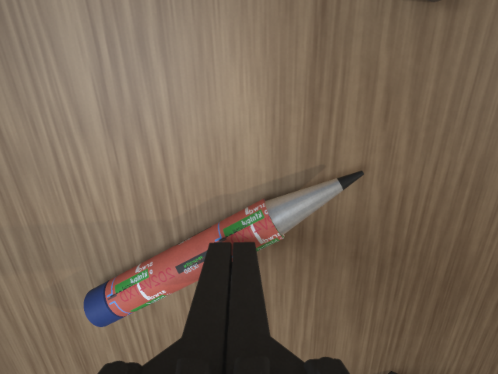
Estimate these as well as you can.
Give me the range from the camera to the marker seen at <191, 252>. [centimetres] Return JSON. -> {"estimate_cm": 11.6}
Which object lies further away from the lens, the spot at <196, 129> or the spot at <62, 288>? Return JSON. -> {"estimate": "spot at <62, 288>"}
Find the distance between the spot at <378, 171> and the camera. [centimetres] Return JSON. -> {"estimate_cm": 12.1}
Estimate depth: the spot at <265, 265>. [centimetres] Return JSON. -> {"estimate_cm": 13.8}
